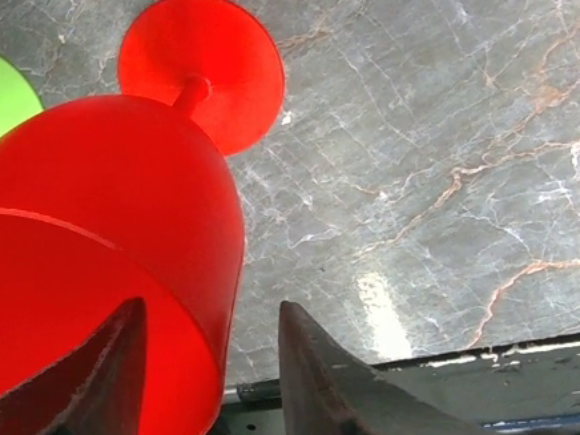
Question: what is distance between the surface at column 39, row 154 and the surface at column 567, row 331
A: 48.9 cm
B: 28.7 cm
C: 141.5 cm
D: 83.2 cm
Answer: B

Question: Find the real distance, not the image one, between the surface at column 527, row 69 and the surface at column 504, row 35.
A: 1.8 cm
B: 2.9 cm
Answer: A

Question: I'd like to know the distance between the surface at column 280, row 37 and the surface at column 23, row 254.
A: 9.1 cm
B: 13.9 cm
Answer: B

